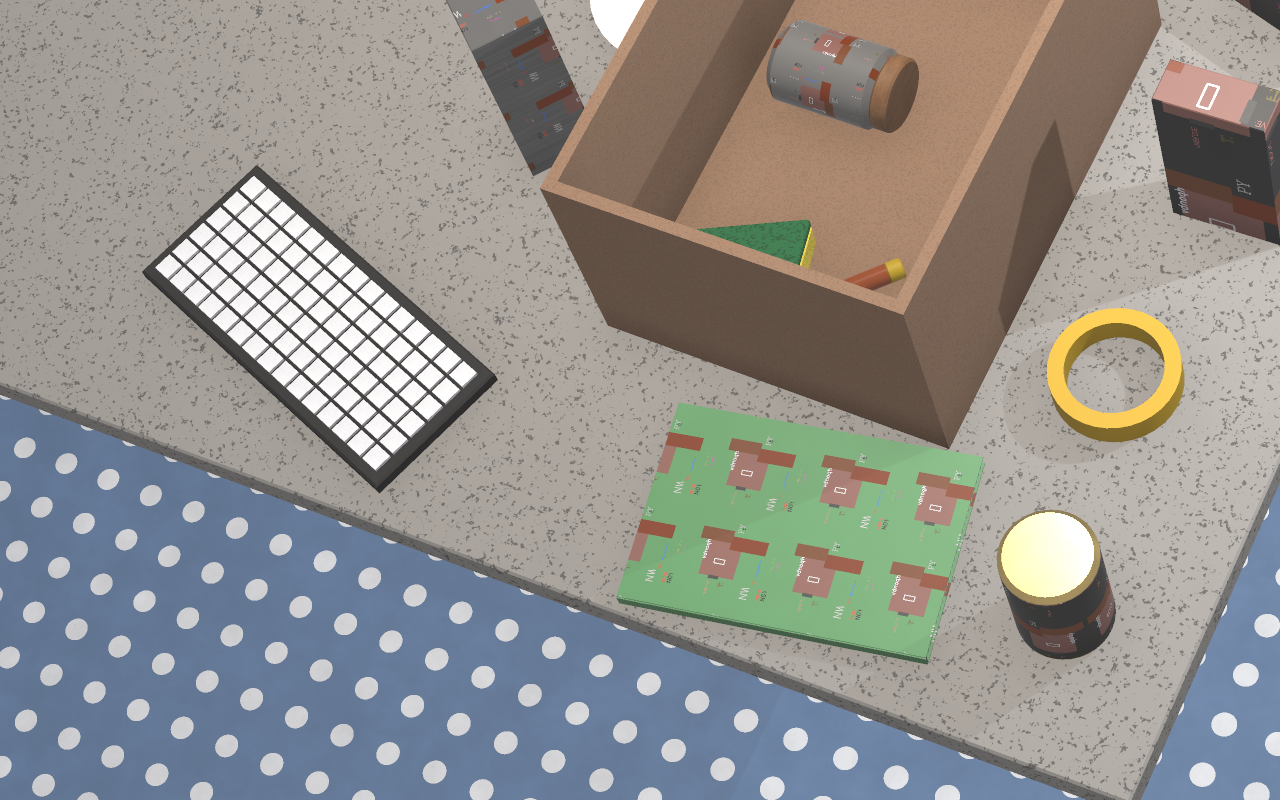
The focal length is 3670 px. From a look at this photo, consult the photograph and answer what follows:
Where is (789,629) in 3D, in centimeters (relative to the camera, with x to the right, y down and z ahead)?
(11.1, 17.1, 273.6)

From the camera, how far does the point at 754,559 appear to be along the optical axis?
9.081ft

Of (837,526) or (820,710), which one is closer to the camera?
(837,526)

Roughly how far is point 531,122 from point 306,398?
0.283 meters

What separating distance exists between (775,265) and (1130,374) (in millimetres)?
319

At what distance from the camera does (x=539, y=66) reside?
9.385 feet

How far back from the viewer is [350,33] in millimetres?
3083

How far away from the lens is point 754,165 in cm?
293.3

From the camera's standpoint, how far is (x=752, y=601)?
275.3 cm

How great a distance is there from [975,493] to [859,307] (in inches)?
8.63

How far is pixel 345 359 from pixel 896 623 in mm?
511

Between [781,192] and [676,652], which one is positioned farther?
[676,652]

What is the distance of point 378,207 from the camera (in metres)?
2.998

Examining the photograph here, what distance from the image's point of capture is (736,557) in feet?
9.094

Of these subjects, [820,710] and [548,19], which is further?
[820,710]

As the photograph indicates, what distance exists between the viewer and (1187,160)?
2744 mm

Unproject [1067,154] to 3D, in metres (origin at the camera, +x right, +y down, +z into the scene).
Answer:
(0.327, -0.188, 2.806)
